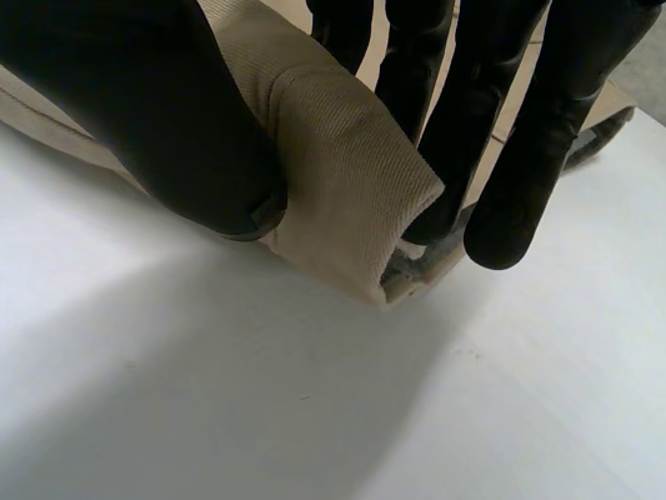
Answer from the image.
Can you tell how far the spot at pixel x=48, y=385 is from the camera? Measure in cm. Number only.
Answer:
11.6
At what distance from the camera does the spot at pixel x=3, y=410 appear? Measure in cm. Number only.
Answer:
10.9
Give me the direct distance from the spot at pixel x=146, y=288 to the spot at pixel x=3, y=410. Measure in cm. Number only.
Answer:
4.7
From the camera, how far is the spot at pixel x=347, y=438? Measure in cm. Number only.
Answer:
13.6
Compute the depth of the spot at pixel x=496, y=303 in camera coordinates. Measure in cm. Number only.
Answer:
20.4
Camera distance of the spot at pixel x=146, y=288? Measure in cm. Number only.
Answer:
14.4
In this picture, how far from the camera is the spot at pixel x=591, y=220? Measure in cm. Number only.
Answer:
29.5
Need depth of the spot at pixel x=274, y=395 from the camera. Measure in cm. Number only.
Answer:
13.6
